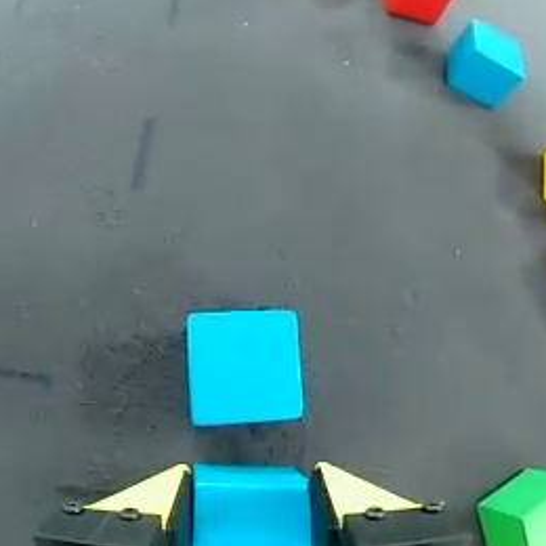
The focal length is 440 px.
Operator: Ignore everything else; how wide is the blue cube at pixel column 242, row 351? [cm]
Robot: Approximately 3.0 centimeters.
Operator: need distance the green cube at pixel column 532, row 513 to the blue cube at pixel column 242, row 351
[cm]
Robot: Approximately 11.8 centimeters.
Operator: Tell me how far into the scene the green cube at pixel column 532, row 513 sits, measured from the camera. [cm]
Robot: Approximately 12.0 centimeters.
